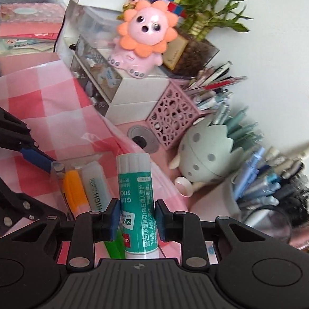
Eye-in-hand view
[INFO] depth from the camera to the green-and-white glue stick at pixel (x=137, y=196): 12.7 cm
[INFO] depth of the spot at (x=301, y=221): 16.9 cm
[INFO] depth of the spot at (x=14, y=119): 18.4 cm
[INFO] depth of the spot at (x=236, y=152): 24.9 cm
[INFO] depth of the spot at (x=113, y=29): 23.8 cm
